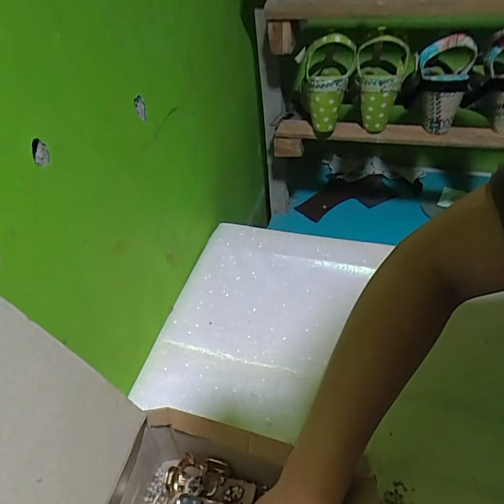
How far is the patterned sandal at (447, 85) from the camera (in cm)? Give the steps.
Edges: (460, 33), (428, 133)
Physical size: about 16.1 cm
Size in pixels = sqrt((460 - 428)^2 + (133 - 33)^2) = 105 px
Focal length: about 410 px
Distance = focal length * physical size / size in pixels = 410 * 16.1 / 105 = 62.9 cm
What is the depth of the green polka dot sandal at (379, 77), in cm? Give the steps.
Edges: (380, 34), (380, 132)
Physical size: about 15.7 cm
Size in pixels = 132 - 34 = 98 px
Distance = focal length * physical size / size in pixels = 410 * 15.7 / 98 = 65.7 cm
